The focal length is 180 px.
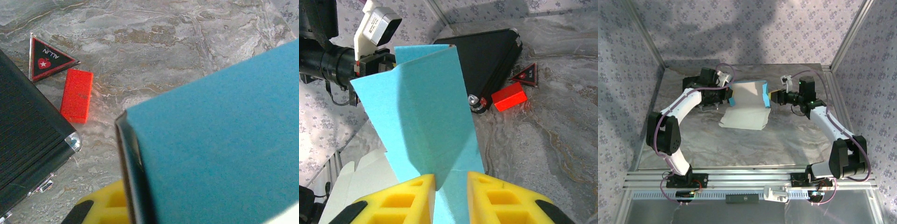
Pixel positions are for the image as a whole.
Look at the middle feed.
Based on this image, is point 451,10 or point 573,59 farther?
point 451,10

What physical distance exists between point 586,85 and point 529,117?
10.5 cm

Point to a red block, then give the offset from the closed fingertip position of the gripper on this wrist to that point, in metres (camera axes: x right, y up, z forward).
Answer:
[510,97], offset (0.116, 0.064, 0.258)

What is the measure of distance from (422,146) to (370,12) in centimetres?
20.8

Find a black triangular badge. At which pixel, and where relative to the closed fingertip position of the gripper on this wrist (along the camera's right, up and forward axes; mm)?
(527, 73), offset (165, 116, 290)

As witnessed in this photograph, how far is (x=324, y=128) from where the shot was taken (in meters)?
0.696

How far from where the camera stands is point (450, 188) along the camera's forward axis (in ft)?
0.324

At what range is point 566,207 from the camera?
0.236 m

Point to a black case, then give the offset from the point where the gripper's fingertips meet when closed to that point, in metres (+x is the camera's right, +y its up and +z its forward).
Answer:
[490,56], offset (0.089, 0.156, 0.299)

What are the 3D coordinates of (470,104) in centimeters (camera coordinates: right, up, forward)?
(4.4, 1.4, 37.2)

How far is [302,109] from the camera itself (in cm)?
63.6

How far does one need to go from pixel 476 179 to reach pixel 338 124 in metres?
0.781

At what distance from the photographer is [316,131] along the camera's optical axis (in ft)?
2.246

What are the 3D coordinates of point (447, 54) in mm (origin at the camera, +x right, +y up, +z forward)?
(-1, 25, 80)

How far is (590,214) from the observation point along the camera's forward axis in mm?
220

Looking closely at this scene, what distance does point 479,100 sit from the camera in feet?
1.191

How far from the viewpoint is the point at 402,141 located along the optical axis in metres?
0.088

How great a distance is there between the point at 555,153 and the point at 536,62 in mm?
211

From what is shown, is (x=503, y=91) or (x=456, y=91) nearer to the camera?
(x=456, y=91)
